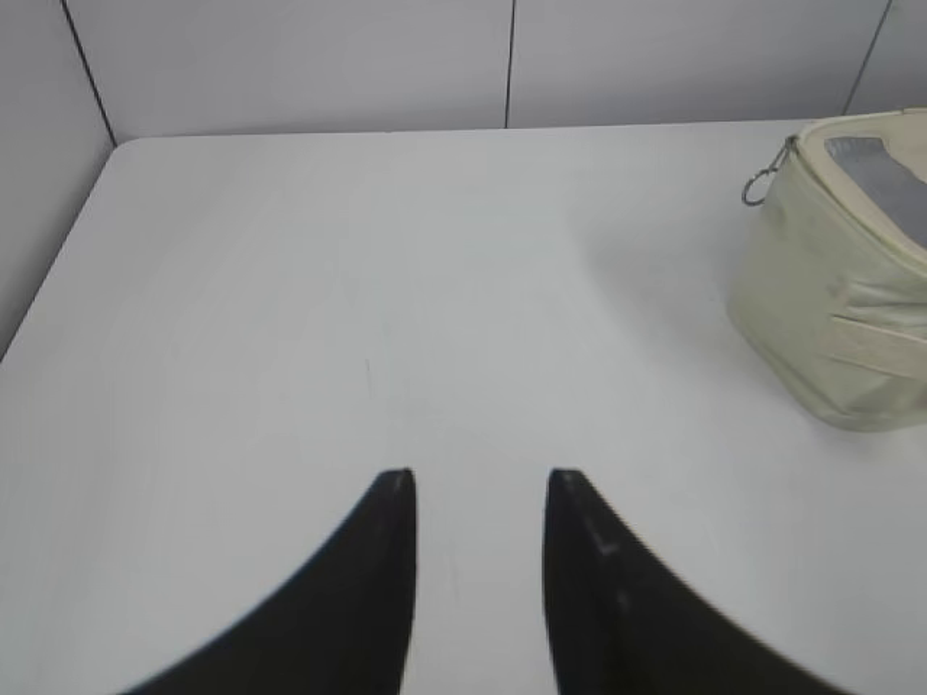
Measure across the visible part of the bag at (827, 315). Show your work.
True size ≈ 18.9 cm
Edge pixels: (827, 119), (827, 422)
Size in pixels = 422 − 119 = 303 px
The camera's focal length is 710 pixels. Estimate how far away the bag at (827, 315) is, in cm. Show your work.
Distance = focal length × true size ÷ size in pixels = 710 × 18.9 ÷ 303 = 44.3 cm
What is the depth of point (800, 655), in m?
0.358
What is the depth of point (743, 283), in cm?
49.7
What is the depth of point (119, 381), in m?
0.468
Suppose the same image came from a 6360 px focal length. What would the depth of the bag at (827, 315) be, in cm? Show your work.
Distance = focal length × true size ÷ size in pixels = 6360 × 18.9 ÷ 303 = 396.7 cm
